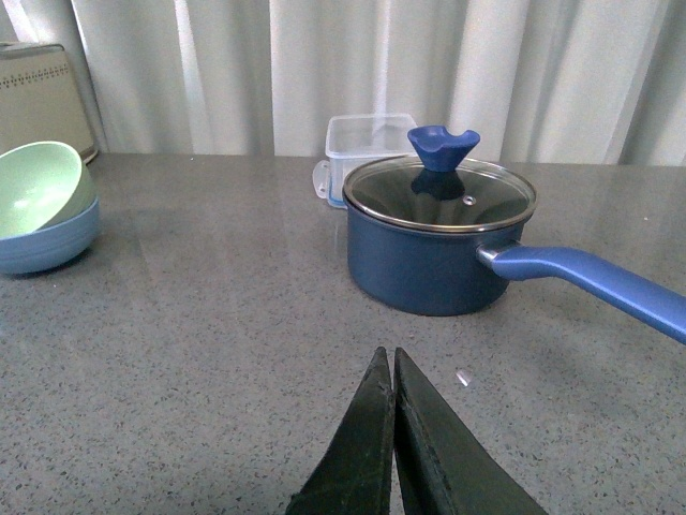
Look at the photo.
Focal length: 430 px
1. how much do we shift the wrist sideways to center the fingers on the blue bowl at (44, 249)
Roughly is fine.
12 in to the left
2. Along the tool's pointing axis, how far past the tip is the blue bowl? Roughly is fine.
~11 in
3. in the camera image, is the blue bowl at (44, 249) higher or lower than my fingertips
higher
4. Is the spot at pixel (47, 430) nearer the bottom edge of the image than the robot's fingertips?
yes
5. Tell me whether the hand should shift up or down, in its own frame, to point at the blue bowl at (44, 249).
down
